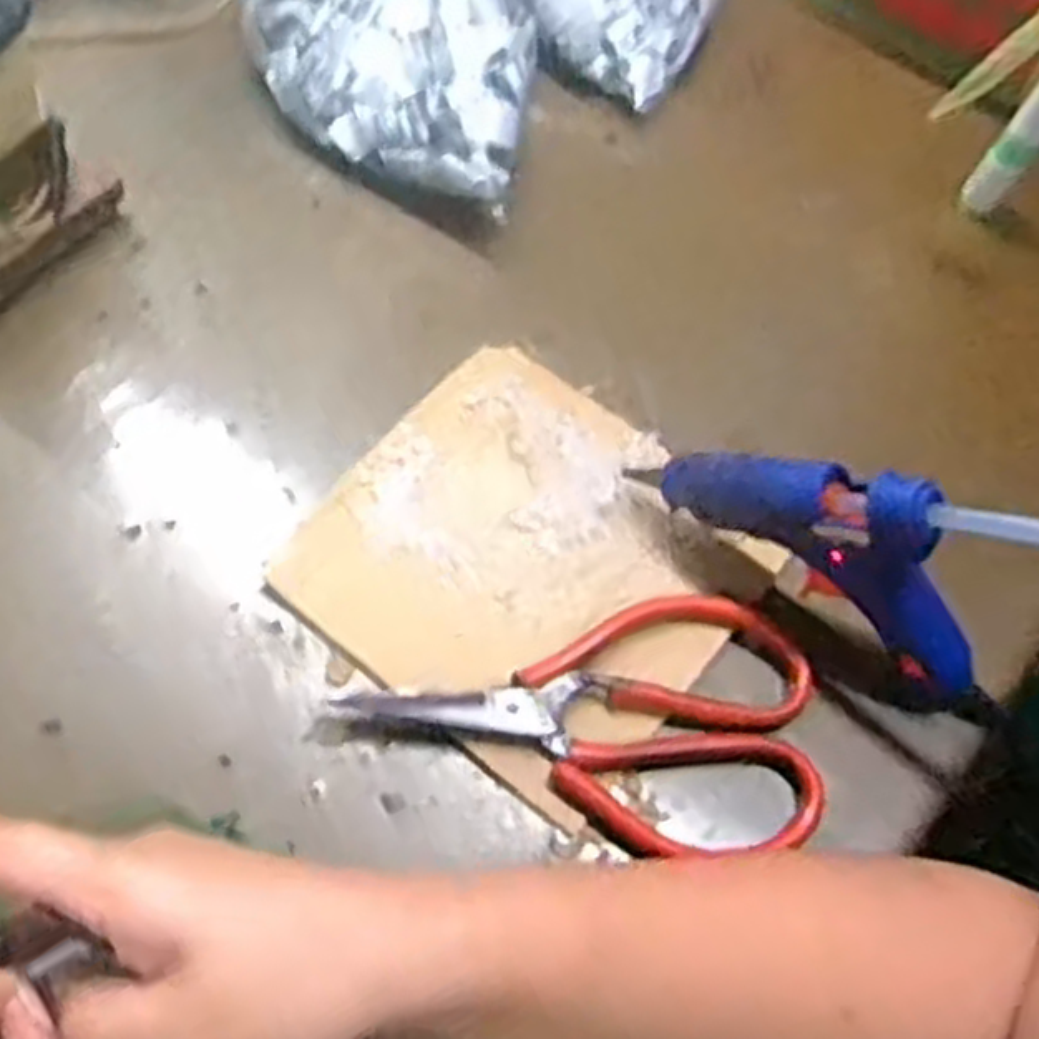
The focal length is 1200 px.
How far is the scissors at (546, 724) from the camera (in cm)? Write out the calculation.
Opposite edges: (325, 712), (813, 680)
True size across the view ≈ 18.1 cm
Size in pixels = √((813 - 325)² + (712 - 680)²) = 489 px
Depth = focal length · true size / size in pixels = 1200 · 18.1 / 489 = 44.4 cm
